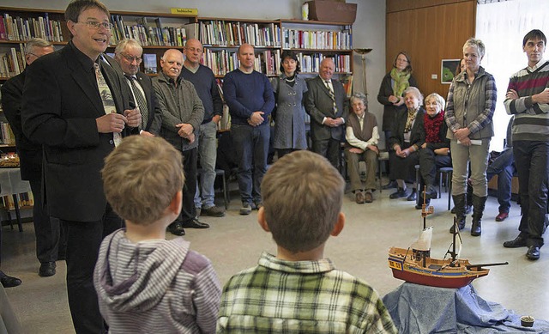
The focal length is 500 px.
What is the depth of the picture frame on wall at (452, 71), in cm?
644.1
